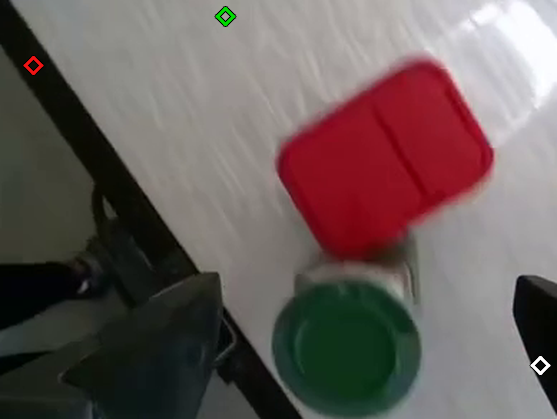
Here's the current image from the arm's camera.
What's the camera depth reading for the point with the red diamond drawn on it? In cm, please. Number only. 30.5
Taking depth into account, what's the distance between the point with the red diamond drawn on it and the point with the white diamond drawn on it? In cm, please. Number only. 32.2
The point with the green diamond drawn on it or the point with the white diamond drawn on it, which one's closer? point with the white diamond drawn on it
